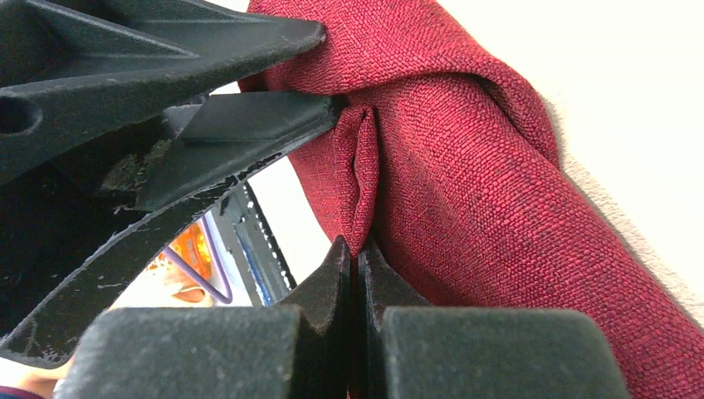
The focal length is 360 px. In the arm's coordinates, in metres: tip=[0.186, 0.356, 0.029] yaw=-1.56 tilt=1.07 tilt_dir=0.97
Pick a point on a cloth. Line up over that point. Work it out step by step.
Cloth: pixel (431, 174)
Spot straight below the gripper: (355, 242)
Offset right in the picture ≈ 0.045 m
Offset up in the picture ≈ 0.042 m
Picture right, in the arm's axes = (cos(yaw), sin(yaw)) = (cos(-1.56), sin(-1.56)) = (0.011, -1.000)
Picture up, in the arm's axes = (-sin(yaw), cos(yaw)) = (1.000, 0.011)
Move = offset right * picture right + offset up * picture up = 0.045 * (0.011, -1.000) + 0.042 * (1.000, 0.011) = (0.042, -0.045) m
Goal = tip + move = (0.186, 0.356) + (0.042, -0.045) = (0.228, 0.311) m
Distance to move = sqrt(0.042^2 + (-0.045)^2) = 0.062 m
Lined up already (within 0.02 m)? 0.062 >= 0.02, so no
